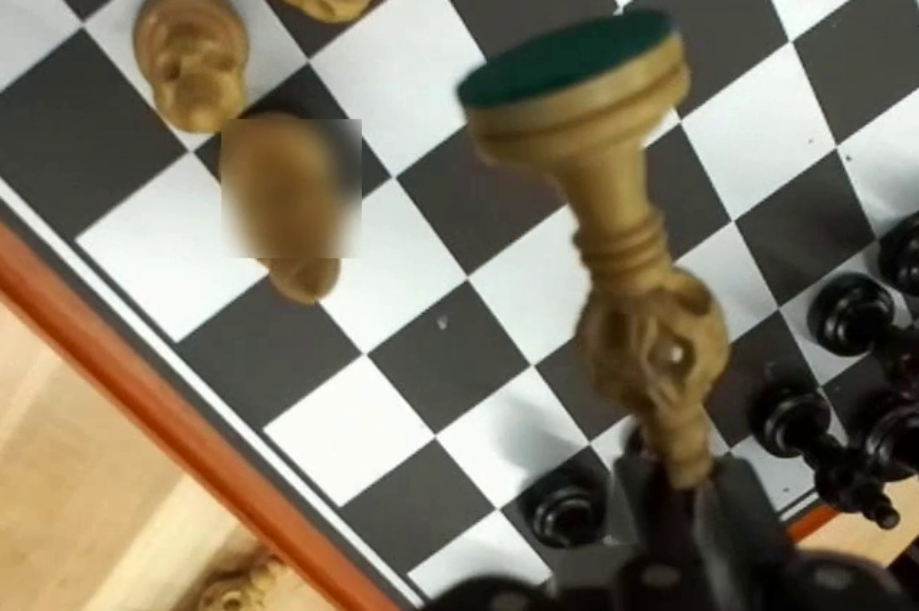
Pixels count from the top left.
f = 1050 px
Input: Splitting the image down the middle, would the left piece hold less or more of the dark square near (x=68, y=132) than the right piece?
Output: more
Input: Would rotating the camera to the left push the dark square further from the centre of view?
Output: no
